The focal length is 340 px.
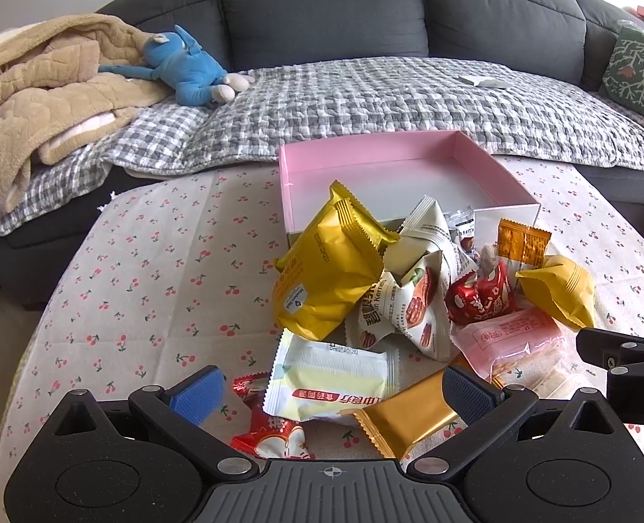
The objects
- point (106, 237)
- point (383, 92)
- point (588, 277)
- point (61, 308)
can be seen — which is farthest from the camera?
point (383, 92)

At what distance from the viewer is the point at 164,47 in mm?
649

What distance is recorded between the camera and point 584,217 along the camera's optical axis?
0.338 m

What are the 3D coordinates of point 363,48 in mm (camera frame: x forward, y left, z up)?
(784, -106, 587)

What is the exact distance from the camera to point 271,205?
0.402 metres

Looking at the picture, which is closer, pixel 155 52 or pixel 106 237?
pixel 106 237

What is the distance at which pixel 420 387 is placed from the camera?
0.636ft

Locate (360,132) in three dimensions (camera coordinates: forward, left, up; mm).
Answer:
(463, -55, 189)

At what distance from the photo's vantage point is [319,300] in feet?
0.689

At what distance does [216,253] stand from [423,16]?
0.932m

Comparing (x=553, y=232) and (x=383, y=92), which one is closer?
(x=553, y=232)

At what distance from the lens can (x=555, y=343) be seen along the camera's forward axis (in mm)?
198

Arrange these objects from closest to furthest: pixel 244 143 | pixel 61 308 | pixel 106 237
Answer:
pixel 61 308
pixel 106 237
pixel 244 143

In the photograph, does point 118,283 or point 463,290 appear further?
point 118,283

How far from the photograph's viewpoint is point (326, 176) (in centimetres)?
42.8

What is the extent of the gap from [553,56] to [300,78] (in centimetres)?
81.3

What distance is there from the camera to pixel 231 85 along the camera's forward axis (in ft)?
2.107

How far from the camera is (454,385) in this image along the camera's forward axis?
11.4cm

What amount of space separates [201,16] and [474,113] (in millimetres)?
818

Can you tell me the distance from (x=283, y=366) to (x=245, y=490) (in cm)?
16.4

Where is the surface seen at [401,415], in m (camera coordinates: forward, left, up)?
(0.181, -0.047, -0.091)

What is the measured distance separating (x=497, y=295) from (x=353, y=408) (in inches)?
5.28

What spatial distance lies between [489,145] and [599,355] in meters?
0.413
